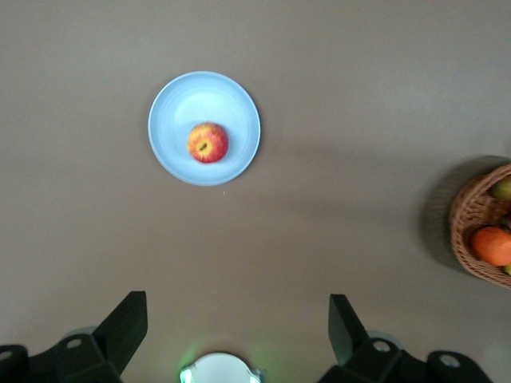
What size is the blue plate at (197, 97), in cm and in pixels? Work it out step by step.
True span ≈ 20.0 cm
Edge pixels: (204, 72), (204, 185)
Apparent span = 185 − 72 = 113 px
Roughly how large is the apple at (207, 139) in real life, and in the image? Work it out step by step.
True span ≈ 6.7 cm
Edge pixels: (207, 122), (207, 162)
Apparent span = 162 − 122 = 40 px
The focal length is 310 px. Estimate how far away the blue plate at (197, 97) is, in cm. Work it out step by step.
Depth = focal length × true span / apparent span = 310 × 20.0 / 113 = 54.9 cm
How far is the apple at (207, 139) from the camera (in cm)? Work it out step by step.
Depth = focal length × true span / apparent span = 310 × 6.7 / 40 = 51.9 cm
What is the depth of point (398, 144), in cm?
58.9
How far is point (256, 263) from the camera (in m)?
0.656
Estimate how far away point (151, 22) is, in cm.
52.4
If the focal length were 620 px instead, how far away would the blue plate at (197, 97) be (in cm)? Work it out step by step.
Depth = focal length × true span / apparent span = 620 × 20.0 / 113 = 109.7 cm
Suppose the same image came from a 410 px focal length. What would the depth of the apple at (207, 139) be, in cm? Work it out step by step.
Depth = focal length × true span / apparent span = 410 × 6.7 / 40 = 68.7 cm
